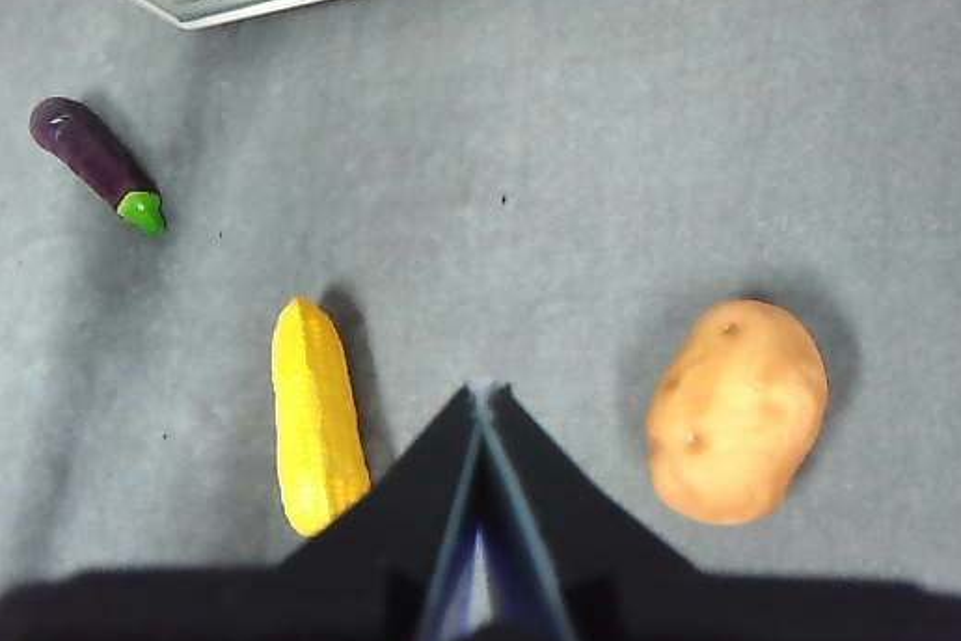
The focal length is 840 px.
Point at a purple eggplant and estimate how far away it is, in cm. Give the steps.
Location: (62, 125)
Edges: (86, 183), (120, 144)
Apparent span = √((120 - 86)² + (183 - 144)²) = 52 px
True span ≈ 3.7 cm
Depth = focal length × true span / apparent span = 840 × 3.7 / 52 = 59.8 cm
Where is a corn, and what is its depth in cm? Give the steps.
Location: (323, 477)
Edges: (275, 421), (352, 406)
Apparent span = √((352 - 275)² + (421 - 406)²) = 78 px
True span ≈ 4.2 cm
Depth = focal length × true span / apparent span = 840 × 4.2 / 78 = 45.2 cm
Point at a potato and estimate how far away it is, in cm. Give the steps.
Location: (738, 409)
Edges: (682, 511), (790, 315)
Apparent span = √((790 - 682)² + (511 - 315)²) = 224 px
True span ≈ 9.1 cm
Depth = focal length × true span / apparent span = 840 × 9.1 / 224 = 34.1 cm
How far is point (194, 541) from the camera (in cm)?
51.2
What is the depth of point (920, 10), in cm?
38.3
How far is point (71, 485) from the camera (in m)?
0.578
